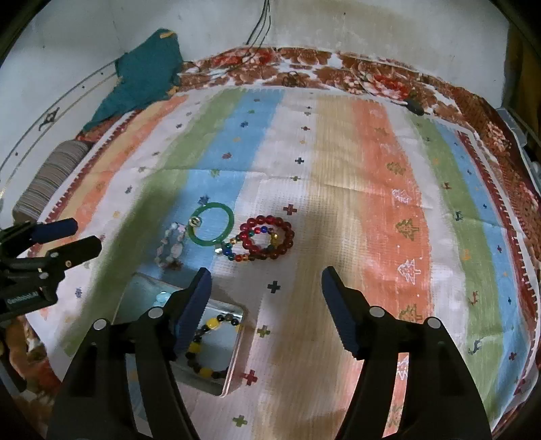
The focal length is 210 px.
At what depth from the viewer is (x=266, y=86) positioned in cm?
58.3

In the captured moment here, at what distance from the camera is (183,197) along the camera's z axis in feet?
1.112

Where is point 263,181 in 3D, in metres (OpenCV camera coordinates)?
(-0.010, -0.066, 0.338)

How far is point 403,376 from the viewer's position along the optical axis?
0.159m

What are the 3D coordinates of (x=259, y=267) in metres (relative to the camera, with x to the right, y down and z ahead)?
(-0.014, 0.059, 0.262)

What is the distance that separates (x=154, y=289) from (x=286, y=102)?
53.4cm

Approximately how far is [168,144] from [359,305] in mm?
509

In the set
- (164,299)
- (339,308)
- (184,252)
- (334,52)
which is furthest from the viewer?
(334,52)

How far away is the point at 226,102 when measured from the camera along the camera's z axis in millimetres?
528

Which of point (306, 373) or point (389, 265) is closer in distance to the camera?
point (306, 373)

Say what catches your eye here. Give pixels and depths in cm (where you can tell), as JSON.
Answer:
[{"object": "yellow-and-black bead bracelet", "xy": [206, 348]}, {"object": "metal tin", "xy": [236, 345], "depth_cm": 15.5}, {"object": "pale pink-white bead bracelet", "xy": [170, 244]}, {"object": "green bangle", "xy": [211, 224]}, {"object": "red bead bracelet", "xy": [266, 237]}]

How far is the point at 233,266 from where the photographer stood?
0.875 feet

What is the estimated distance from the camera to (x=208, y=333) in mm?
216

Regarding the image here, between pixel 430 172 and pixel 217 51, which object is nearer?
pixel 430 172

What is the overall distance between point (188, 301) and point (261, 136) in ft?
1.304

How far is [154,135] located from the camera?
1.544 ft

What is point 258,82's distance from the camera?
1.986ft

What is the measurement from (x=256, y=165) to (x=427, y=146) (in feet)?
1.416
